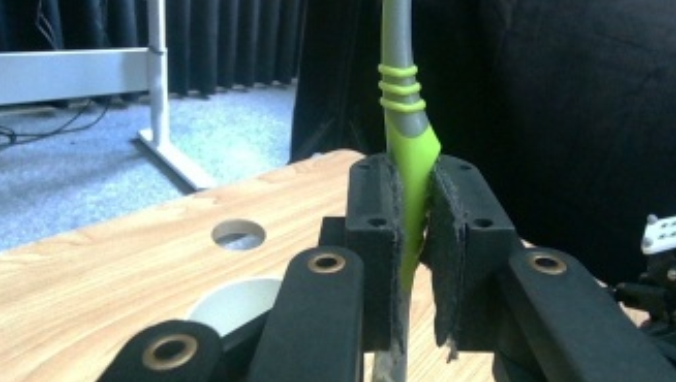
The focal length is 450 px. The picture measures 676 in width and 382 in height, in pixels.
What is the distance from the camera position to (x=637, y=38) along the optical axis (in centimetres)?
99.7

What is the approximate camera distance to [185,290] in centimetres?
36.5

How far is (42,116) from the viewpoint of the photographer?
6.303 ft

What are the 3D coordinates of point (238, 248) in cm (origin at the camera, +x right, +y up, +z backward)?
(-9.2, -5.4, -42.9)

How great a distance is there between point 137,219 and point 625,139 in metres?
1.113

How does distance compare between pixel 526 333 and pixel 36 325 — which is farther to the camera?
pixel 36 325

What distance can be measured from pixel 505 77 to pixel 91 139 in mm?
1563

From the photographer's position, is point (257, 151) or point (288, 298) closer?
point (288, 298)

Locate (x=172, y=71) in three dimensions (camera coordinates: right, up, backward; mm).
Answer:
(-795, 580, -2205)

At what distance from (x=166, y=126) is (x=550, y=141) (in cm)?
133.6

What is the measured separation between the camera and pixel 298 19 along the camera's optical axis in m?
2.497

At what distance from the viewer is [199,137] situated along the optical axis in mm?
1946

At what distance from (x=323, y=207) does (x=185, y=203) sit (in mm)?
143

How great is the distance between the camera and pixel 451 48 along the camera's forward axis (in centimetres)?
134.4

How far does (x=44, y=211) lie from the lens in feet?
4.593

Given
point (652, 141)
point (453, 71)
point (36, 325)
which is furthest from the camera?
point (453, 71)

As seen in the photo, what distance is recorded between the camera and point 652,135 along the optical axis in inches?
40.28

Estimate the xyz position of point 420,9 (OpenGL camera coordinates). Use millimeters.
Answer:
(261, 575, -1386)

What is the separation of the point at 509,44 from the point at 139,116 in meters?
1.612

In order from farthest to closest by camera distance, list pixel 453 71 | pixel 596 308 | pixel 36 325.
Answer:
pixel 453 71 > pixel 36 325 > pixel 596 308

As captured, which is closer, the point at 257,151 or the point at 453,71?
the point at 453,71

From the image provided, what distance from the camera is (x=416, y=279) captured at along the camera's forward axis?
0.417m

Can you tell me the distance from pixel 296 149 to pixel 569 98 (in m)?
0.924
